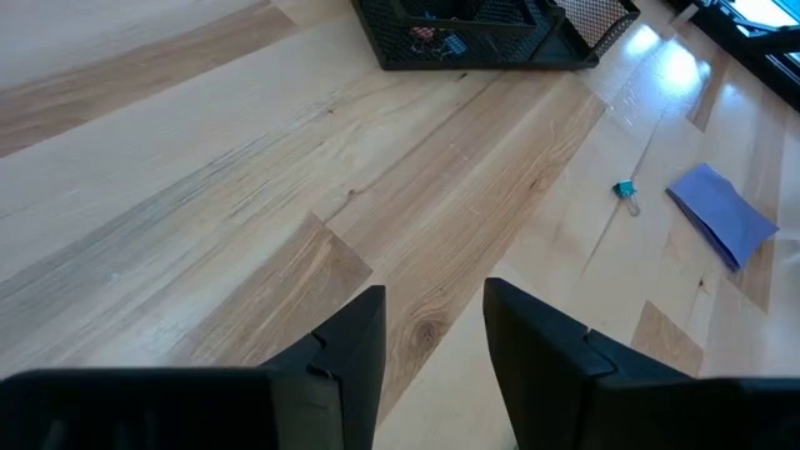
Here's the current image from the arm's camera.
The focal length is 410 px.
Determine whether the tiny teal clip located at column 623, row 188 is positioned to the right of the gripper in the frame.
yes
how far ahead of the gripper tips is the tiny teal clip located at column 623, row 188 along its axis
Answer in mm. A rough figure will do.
I'd say 177 millimeters.
